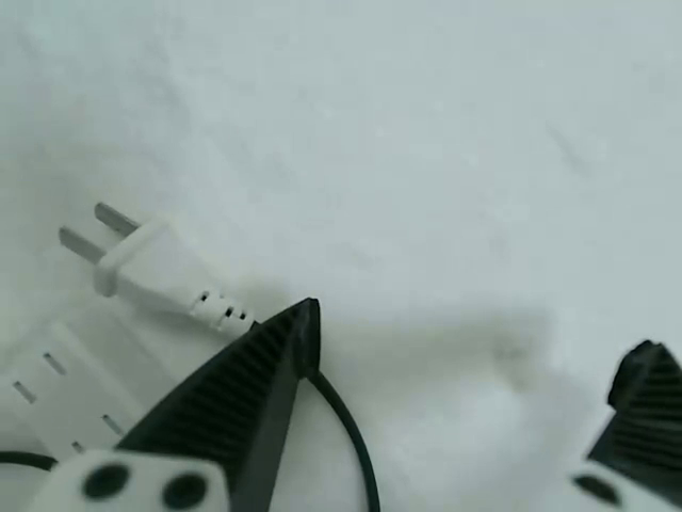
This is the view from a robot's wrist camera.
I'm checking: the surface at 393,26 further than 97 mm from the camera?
Yes

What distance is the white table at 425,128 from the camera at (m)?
0.130

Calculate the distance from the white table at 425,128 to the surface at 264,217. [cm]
5.0

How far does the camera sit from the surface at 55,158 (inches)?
5.5

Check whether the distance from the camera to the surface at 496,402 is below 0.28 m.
Yes

